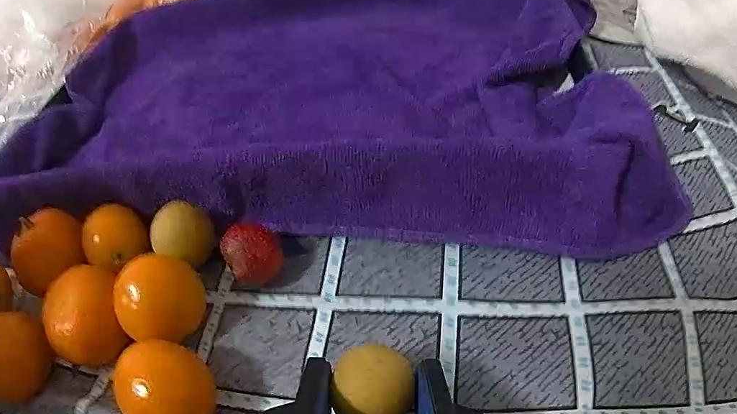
please estimate depth for the small yellow-green fruit at (373,389)
A rough figure will do.
Answer: About 104 mm
please estimate depth for the red fruit at (253,253)
A rough figure will do.
Answer: About 152 mm
please estimate depth for the checked cover
A rough figure will do.
Answer: About 119 mm
Tell me if the red fruit at (253,253) is wider than 10 mm.
Answer: Yep
